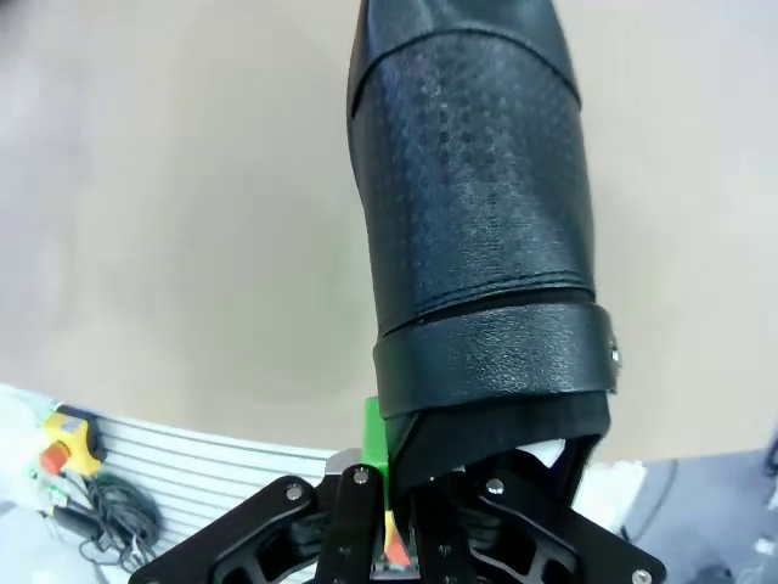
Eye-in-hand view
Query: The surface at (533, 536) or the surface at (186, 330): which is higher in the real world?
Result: the surface at (533, 536)
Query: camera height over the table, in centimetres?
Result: 27.1 centimetres
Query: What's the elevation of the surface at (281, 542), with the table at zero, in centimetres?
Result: 20.7 centimetres
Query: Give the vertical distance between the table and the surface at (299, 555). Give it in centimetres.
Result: 20.3 centimetres
